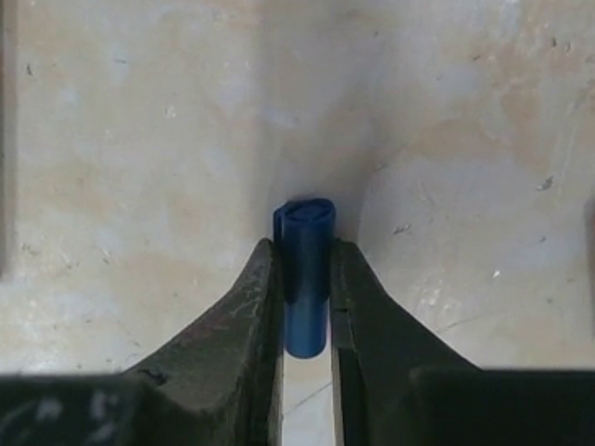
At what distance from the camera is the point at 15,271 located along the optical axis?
0.165m

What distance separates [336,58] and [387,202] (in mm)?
36

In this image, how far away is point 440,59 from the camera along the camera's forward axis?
0.122 meters

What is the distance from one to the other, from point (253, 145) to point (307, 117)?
0.53 inches

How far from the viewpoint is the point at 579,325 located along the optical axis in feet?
0.523

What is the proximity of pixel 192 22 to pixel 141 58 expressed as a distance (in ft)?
0.044

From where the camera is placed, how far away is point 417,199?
142 mm

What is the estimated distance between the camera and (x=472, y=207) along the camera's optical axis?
0.465 ft

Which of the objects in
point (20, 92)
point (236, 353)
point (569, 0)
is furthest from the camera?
point (20, 92)

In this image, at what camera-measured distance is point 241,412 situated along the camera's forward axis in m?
0.067

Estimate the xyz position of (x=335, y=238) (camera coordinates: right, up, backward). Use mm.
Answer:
(9, -3, -146)

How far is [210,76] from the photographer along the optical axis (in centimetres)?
12.9

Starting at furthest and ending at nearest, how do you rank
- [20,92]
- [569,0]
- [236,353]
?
[20,92]
[569,0]
[236,353]

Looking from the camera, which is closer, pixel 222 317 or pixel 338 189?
pixel 222 317

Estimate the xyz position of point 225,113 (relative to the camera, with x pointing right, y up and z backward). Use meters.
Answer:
(-0.015, 0.023, -0.134)

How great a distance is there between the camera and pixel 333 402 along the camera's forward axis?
18.3 centimetres

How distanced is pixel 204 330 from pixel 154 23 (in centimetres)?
6.3

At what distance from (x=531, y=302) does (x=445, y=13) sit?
0.252ft

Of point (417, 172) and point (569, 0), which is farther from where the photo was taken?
point (417, 172)

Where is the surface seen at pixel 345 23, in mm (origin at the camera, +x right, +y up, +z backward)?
(9, 38, -120)

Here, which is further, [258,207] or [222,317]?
[258,207]

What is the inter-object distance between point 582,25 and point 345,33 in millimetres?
45

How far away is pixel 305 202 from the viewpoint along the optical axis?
14.4 centimetres
